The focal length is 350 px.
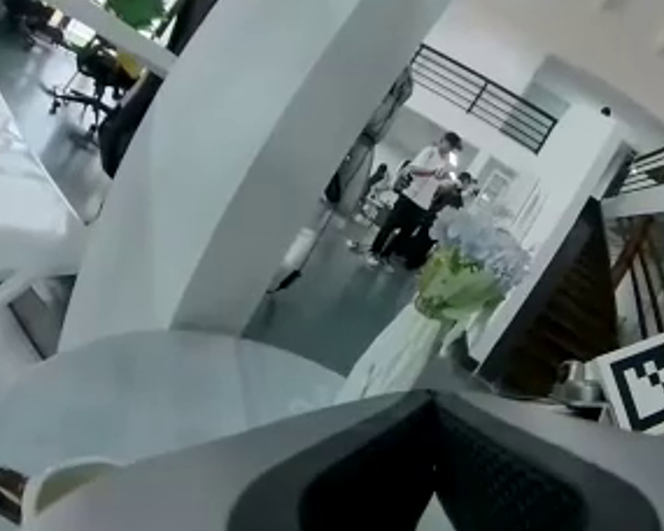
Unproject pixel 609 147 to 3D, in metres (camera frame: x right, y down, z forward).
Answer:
(1.725, -0.733, 1.683)

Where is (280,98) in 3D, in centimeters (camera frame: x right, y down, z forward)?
(-7.0, -20.1, 41.3)

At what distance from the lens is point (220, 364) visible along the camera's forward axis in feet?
1.60

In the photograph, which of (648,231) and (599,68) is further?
(599,68)

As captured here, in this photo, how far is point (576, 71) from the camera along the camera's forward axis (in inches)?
161.19

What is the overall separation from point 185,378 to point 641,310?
3618 millimetres

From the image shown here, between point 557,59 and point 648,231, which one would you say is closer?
point 648,231

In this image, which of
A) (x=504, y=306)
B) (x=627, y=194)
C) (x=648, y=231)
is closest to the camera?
(x=504, y=306)

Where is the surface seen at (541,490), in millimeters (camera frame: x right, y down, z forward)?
(41, 50, 60)

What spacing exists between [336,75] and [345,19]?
79 millimetres

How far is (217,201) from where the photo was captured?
0.45 m

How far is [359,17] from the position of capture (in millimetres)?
389

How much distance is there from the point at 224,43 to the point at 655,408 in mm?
606

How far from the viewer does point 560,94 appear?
4.33 metres

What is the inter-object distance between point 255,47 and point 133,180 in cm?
25.8

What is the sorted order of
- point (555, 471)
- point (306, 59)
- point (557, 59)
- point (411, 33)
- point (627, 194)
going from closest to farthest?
point (555, 471) < point (306, 59) < point (411, 33) < point (627, 194) < point (557, 59)

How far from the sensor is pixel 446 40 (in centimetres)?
486.3

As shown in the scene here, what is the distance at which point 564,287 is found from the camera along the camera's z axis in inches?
110.56

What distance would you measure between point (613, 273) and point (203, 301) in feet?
13.73

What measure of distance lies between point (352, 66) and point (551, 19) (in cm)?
611.8

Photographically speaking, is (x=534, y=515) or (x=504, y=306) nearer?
(x=534, y=515)

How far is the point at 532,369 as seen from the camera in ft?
7.53

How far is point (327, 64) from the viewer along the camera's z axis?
40.8 centimetres
